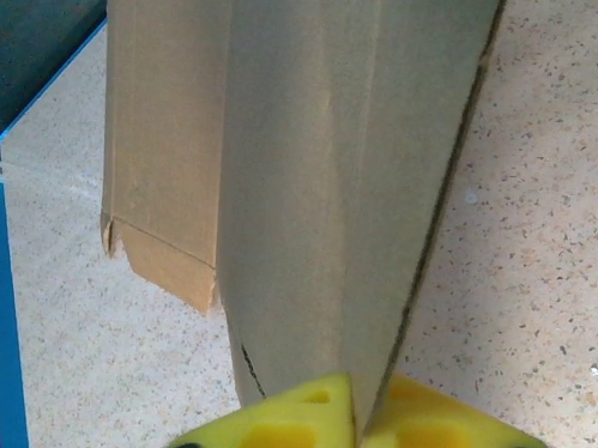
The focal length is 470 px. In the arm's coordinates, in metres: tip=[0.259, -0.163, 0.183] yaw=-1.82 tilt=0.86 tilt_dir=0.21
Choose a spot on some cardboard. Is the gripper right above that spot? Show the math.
Cardboard: pixel (295, 79)
Spot straight below the gripper: (511, 372)
Offset right in the image ~ -0.033 m
Offset up in the image ~ 0.094 m
Image right, in the arm's axes = (cos(yaw), sin(yaw)) = (cos(-1.82), sin(-1.82)) = (-0.247, -0.969)
Image up, in the arm's axes = (-sin(yaw), cos(yaw)) = (0.969, -0.247)
Move = offset right * image right + offset up * image up = -0.033 * (-0.247, -0.969) + 0.094 * (0.969, -0.247) = (0.099, 0.009) m
Target = tip + move = (0.259, -0.163) + (0.099, 0.009) = (0.358, -0.154) m
Length of the move = sqrt(0.099**2 + 0.009**2) = 0.099 m
Lined up (within 0.02 m)? 0.099 >= 0.02, so no
